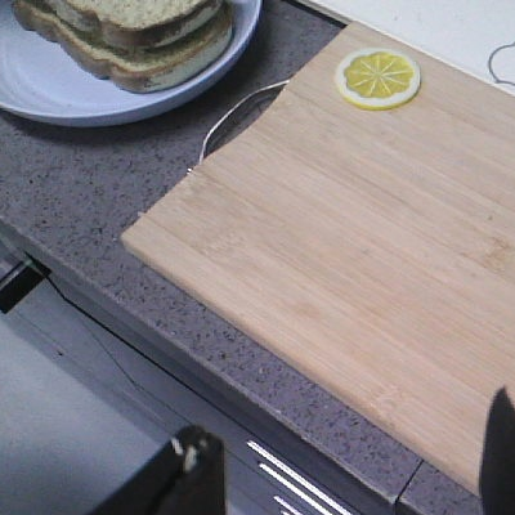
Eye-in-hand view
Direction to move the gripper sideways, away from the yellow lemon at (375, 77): left.
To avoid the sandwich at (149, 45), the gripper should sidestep right.
